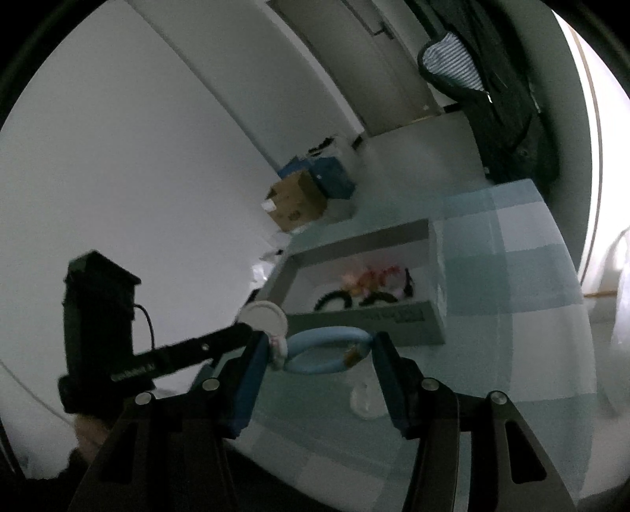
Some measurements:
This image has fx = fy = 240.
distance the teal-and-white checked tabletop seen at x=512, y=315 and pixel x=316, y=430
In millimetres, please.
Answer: 195 mm.
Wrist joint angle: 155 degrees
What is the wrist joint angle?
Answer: The wrist joint angle is 155 degrees.
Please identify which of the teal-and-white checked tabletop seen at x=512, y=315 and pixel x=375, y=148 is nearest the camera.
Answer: The teal-and-white checked tabletop seen at x=512, y=315.
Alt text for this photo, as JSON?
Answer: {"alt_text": "A gripper holds a light-blue ring over a checked table, with an open box of small items behind it."}
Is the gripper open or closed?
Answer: Partly open, holding a ring
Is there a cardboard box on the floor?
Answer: Yes, a brown one
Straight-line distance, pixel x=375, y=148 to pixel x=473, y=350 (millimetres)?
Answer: 2141 mm.
